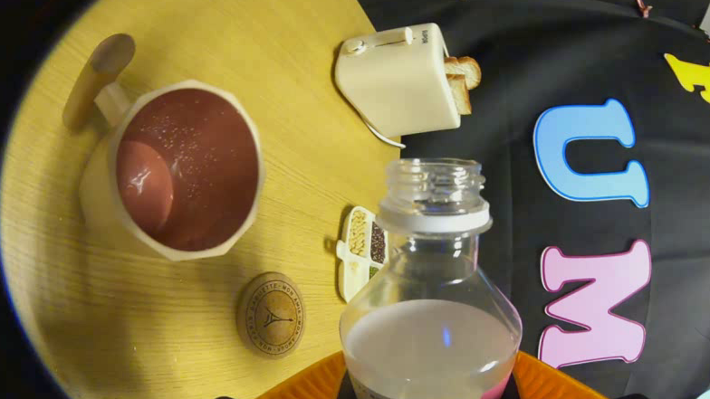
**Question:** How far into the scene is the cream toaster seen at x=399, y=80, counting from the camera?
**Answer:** 37.4 cm

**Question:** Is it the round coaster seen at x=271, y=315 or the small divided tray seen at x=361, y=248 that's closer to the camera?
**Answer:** the round coaster

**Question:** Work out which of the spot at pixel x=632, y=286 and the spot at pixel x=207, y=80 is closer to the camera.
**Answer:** the spot at pixel x=207, y=80

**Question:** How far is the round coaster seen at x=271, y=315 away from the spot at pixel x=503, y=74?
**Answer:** 81.4 cm

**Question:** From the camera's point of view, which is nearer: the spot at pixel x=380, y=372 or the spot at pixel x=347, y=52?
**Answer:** the spot at pixel x=380, y=372

